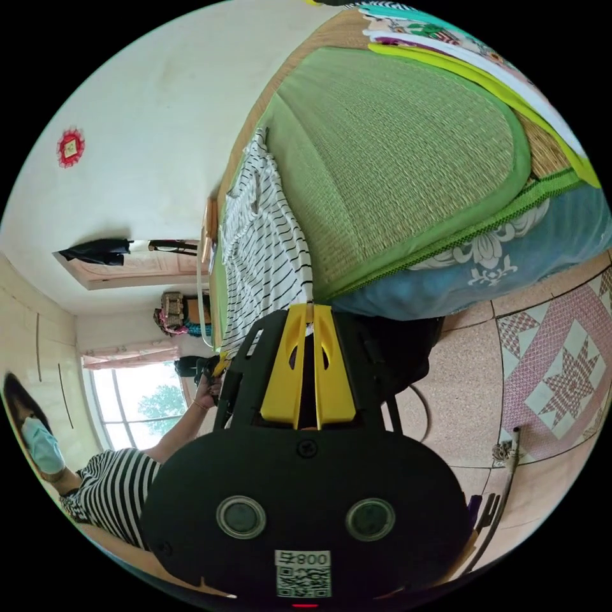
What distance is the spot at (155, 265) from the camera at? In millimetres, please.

Its depth is about 1869 millimetres.

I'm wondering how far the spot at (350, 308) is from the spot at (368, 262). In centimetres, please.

roughly 8.5 centimetres

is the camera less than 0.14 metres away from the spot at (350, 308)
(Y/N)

N

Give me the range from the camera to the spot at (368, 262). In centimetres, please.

The depth is 18.4 centimetres.

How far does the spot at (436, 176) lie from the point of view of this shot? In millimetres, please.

109 millimetres.

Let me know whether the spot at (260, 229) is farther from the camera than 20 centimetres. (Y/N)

Y

